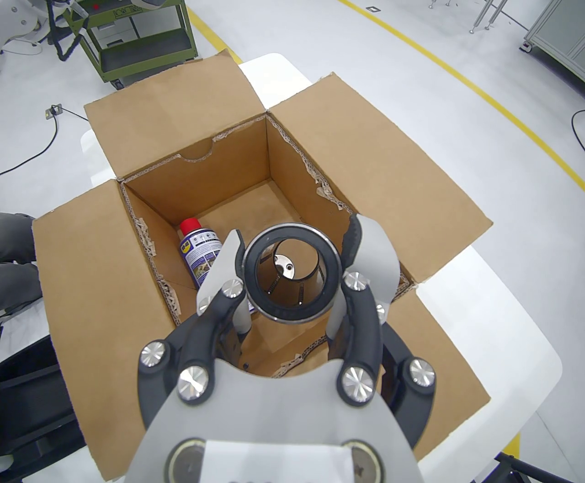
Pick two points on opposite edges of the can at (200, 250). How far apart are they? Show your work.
True span ≈ 6.2 cm
Endpoints: (183, 258), (220, 241)
Apparent span = √((220 - 183)² + (258 - 241)²) = 41 px
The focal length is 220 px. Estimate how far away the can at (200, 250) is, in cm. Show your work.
Distance from the camera = focal length · true span / apparent span = 220 · 6.2 / 41 = 33.3 cm
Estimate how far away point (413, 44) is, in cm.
179.2
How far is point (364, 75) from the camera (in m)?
1.60
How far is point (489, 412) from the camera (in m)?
0.31
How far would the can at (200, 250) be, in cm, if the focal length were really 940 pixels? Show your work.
Distance from the camera = focal length · true span / apparent span = 940 · 6.2 / 41 = 142.1 cm
